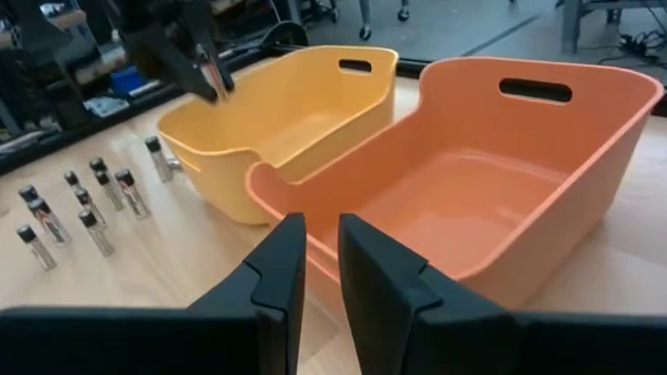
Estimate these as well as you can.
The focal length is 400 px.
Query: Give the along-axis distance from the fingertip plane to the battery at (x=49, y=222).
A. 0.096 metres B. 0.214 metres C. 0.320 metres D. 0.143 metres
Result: B
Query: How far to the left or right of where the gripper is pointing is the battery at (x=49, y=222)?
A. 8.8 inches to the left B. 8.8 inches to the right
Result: A
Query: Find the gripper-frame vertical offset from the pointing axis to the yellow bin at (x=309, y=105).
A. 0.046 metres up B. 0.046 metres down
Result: B
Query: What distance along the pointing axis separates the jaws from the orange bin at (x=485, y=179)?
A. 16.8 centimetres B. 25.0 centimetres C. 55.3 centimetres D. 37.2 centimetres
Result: A
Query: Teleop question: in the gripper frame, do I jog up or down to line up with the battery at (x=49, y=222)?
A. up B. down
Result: B
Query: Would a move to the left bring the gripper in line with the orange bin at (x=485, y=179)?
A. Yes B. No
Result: B
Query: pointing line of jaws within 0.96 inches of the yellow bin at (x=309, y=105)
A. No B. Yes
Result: A
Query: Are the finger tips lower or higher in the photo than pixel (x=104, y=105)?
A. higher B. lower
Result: B
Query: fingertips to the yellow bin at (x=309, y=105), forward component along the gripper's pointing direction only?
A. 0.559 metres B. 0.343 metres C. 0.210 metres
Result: B
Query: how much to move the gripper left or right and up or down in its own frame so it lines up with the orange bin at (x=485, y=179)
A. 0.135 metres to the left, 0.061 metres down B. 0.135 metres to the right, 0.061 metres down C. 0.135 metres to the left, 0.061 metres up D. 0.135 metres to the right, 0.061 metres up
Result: B
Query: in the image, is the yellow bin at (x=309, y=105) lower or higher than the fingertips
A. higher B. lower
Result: A
